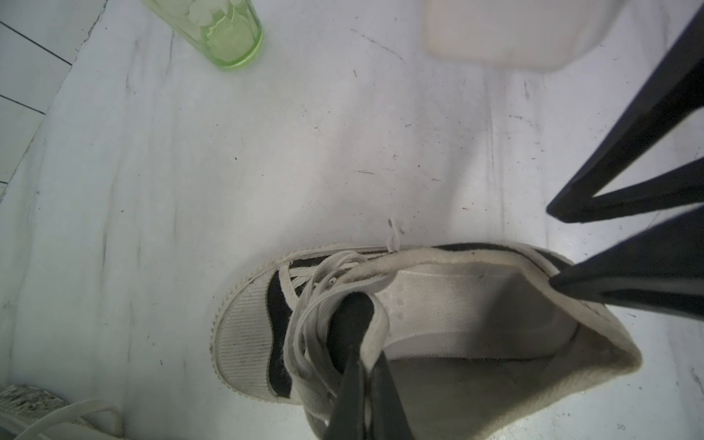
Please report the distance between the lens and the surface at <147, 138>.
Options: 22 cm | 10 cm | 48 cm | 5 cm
22 cm
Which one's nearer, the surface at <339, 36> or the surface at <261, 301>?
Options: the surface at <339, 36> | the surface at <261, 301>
the surface at <261, 301>
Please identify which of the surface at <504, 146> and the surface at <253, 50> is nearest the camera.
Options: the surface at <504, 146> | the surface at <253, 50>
the surface at <504, 146>
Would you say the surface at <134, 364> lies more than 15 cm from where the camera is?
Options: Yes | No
Yes
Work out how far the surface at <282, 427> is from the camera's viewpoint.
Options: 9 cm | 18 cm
18 cm
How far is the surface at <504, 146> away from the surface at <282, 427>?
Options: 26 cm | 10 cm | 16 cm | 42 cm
26 cm
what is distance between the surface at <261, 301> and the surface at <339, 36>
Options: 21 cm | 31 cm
21 cm
